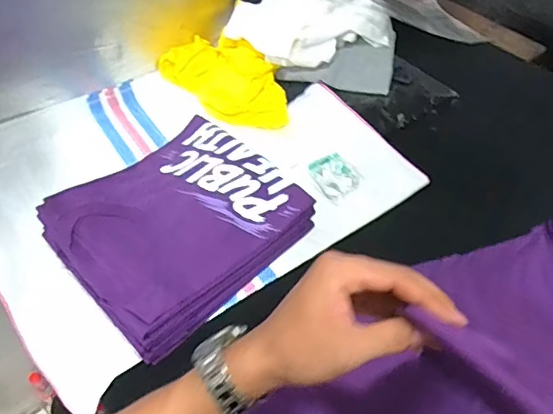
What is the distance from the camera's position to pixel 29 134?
0.886 meters

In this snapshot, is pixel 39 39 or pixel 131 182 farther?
pixel 39 39

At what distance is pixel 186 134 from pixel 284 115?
204mm

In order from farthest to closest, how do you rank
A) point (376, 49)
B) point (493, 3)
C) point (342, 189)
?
point (493, 3), point (376, 49), point (342, 189)

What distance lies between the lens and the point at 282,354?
0.320 m

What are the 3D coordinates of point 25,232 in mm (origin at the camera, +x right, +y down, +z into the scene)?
(-482, 48, 934)

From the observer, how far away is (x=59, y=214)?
28.07 inches

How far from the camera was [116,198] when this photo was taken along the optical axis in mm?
735

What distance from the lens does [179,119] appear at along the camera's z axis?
1.033m

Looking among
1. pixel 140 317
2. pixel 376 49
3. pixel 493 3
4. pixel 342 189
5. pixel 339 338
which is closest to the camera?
pixel 339 338

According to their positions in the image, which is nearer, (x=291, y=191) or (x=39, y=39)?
(x=291, y=191)

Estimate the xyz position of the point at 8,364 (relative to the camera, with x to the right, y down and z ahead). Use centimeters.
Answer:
(-67.5, 39.7, 122.9)

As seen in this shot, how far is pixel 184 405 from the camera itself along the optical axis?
0.337m

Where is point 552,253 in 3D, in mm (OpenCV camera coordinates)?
(420, 71, 741)

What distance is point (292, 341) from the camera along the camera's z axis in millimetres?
320

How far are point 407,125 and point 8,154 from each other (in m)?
0.734

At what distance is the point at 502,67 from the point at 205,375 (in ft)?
2.831

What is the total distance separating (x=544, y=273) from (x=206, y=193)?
1.713 feet

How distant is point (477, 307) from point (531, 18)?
3.934ft

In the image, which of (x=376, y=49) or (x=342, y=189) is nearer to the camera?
(x=342, y=189)

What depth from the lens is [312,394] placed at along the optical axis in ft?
2.006

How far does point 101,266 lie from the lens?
2.319 ft

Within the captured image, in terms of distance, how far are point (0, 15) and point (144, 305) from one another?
1.927 feet
